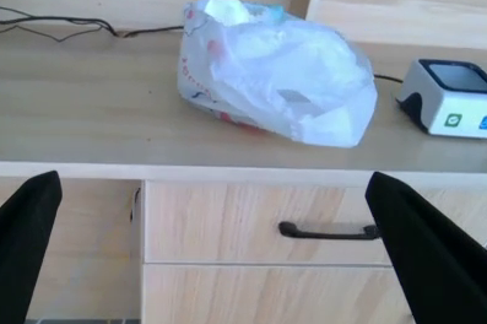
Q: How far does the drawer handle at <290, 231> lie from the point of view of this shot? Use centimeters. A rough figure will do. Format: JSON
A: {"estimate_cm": 49}
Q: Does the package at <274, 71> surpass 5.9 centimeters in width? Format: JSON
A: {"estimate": true}
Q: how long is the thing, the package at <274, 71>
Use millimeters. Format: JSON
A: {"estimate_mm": 215}
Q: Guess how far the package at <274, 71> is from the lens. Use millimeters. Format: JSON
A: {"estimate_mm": 382}
